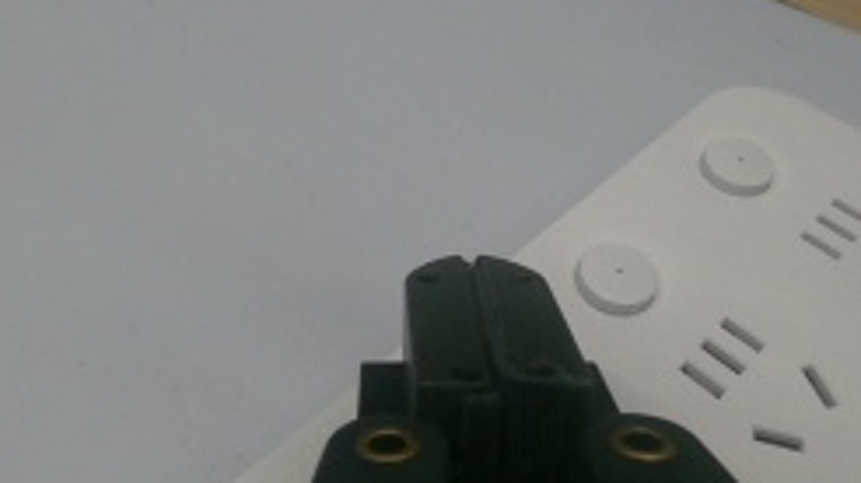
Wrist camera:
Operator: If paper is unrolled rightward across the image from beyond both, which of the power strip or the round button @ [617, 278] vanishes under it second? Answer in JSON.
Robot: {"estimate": "the power strip"}
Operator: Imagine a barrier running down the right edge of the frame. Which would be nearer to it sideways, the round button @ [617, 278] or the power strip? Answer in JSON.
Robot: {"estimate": "the power strip"}
